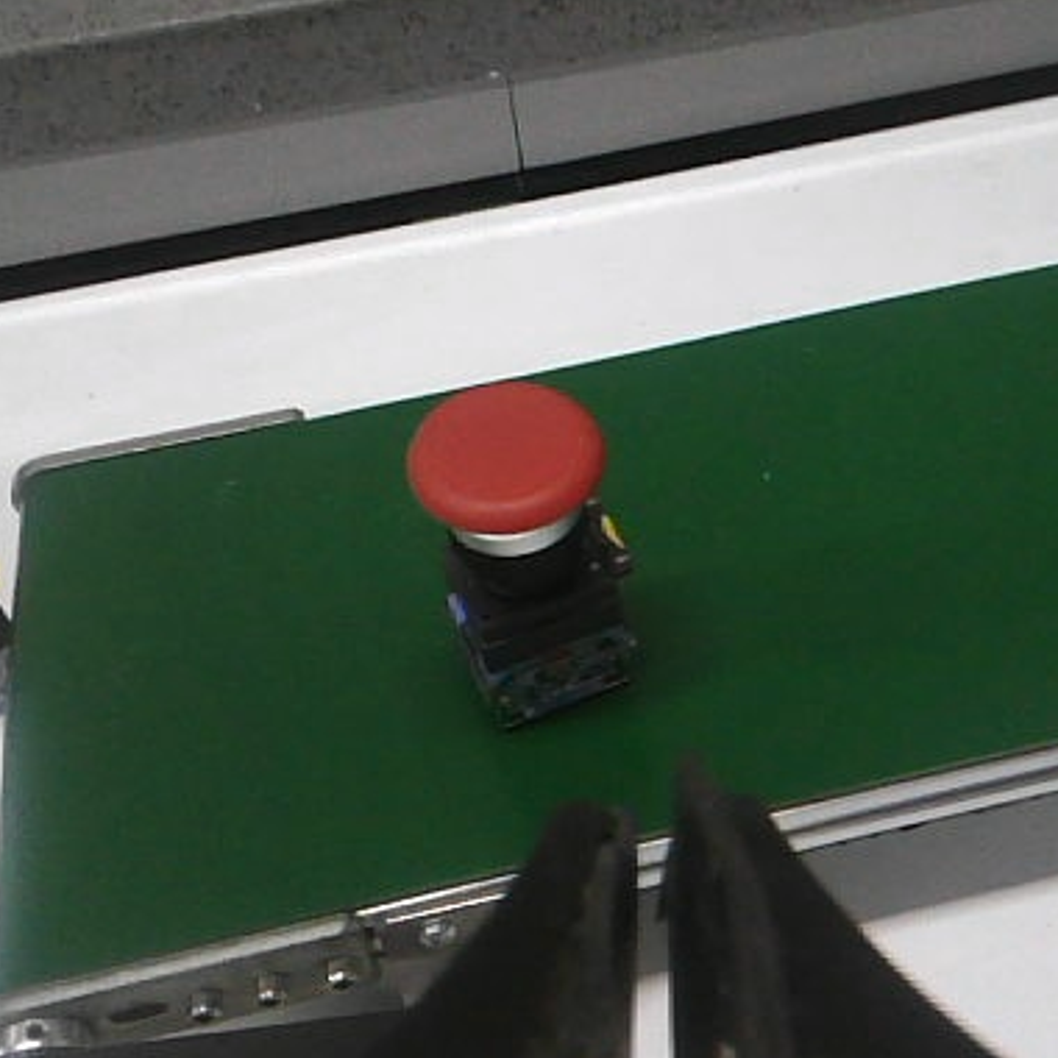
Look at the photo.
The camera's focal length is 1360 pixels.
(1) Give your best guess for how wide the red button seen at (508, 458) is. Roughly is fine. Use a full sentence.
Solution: From the image, the width of the red button seen at (508, 458) is estimated at 4 cm.
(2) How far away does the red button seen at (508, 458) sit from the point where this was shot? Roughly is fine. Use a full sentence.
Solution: The z-distance from the camera to the red button seen at (508, 458) is 26 cm.
